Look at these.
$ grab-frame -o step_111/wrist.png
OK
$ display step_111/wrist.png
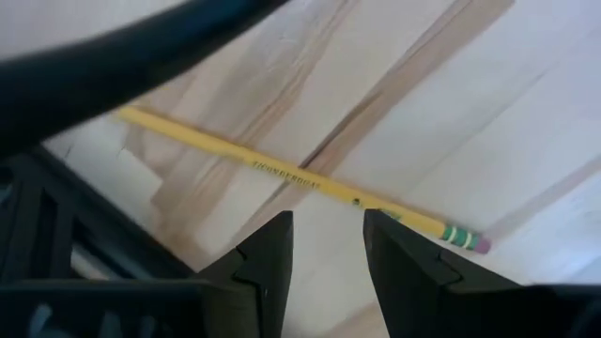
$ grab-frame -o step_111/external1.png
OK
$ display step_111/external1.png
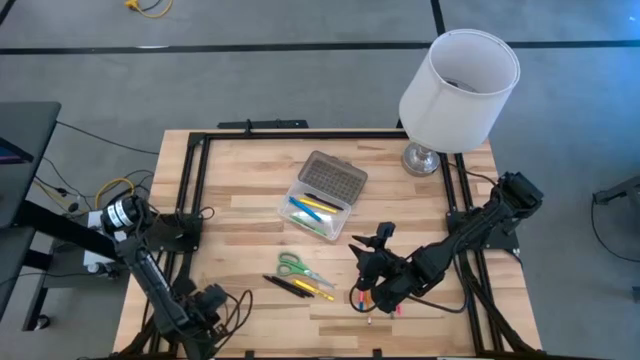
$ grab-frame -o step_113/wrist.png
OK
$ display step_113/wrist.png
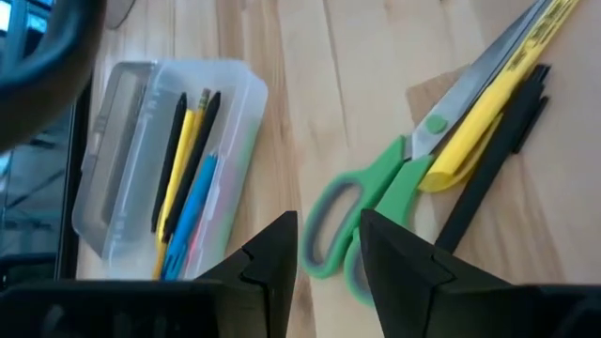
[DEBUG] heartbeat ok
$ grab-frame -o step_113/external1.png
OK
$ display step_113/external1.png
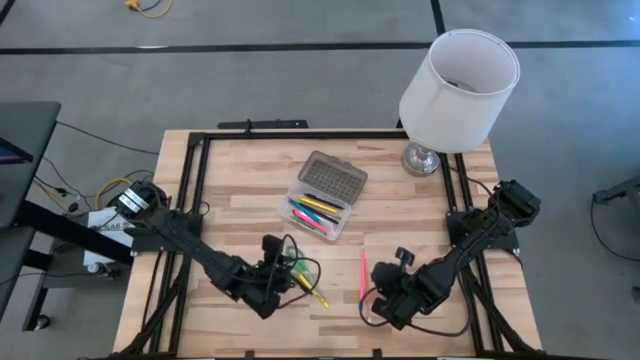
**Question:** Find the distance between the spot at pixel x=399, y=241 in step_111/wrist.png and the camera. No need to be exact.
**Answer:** Approximately 8 cm

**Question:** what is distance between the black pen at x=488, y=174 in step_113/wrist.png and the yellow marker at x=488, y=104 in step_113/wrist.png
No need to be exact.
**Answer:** Approximately 3 cm

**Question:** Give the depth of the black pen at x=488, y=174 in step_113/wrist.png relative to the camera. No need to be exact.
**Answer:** Approximately 15 cm

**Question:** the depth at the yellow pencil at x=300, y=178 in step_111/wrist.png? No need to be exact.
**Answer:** Approximately 15 cm

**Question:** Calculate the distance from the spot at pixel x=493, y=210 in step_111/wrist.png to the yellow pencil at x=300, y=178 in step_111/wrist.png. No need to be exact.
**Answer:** Approximately 9 cm

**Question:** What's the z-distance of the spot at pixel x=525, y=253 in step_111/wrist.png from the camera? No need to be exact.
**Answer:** Approximately 14 cm

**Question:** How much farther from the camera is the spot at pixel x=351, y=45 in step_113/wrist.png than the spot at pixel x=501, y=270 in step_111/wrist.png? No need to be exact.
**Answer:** 7 cm

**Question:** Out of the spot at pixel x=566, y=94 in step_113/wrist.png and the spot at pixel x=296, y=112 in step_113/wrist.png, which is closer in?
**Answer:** The spot at pixel x=566, y=94 in step_113/wrist.png

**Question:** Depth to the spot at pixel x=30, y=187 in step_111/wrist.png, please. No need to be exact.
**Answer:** Approximately 15 cm

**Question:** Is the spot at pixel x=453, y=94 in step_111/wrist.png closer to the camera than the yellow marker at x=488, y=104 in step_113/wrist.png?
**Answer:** Yes

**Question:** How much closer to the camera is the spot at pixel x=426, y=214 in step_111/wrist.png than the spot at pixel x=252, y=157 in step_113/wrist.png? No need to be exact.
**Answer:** 11 cm

